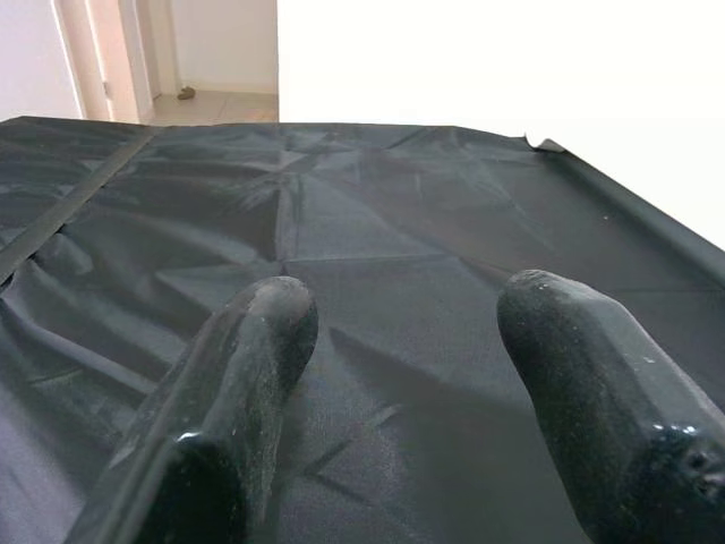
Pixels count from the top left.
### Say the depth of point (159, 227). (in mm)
273

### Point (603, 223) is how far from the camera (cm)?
36.5

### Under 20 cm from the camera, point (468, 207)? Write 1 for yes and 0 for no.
0

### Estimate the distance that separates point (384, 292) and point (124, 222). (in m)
0.165

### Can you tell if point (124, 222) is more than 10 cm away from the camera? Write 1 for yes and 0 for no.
1

